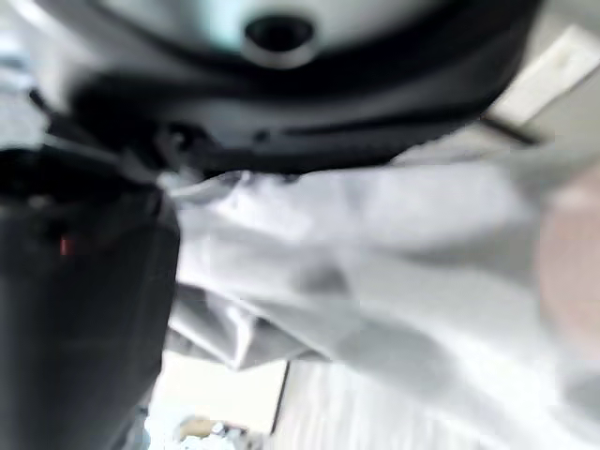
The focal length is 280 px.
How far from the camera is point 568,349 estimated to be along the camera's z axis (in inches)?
3.24

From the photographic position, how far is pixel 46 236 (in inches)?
1.66

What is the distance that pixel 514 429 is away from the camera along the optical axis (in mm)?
97

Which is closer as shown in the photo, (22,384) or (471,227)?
(22,384)

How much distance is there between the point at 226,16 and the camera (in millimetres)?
42

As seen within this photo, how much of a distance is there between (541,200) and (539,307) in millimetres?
24

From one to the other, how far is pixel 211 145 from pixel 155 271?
0.098 ft

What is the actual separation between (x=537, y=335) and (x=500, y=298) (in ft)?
0.121

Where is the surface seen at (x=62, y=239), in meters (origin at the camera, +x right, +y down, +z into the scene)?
(-0.036, 0.001, 0.043)

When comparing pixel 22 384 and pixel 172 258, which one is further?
pixel 172 258

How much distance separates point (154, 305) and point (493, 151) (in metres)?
0.095

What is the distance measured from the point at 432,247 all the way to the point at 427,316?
0.056 ft

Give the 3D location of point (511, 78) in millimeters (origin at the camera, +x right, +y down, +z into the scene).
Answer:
(52, -38, 68)

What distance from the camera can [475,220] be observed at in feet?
0.226

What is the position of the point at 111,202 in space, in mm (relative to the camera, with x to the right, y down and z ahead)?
(-36, -6, 54)

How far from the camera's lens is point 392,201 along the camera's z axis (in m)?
0.076

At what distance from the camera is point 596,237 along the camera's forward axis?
0.207 feet

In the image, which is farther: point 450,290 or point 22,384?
point 450,290

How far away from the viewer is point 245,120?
0.052 m

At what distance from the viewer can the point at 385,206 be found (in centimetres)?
7.6
